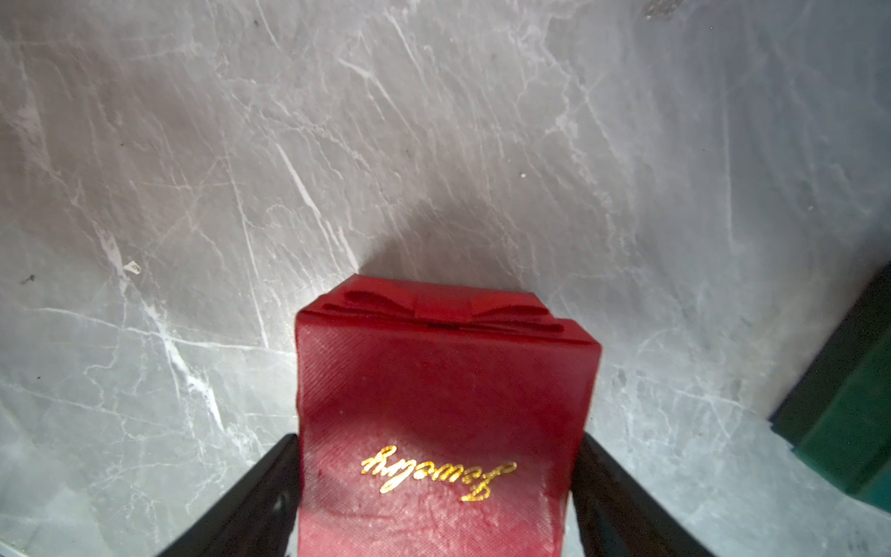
sideways and up-down fingertip shift to the red jewelry box near column 447, row 379 (cm) = 0.2 to the right / 2.5 up
viewer distance to the red jewelry box near column 447, row 379 (cm) = 8.5
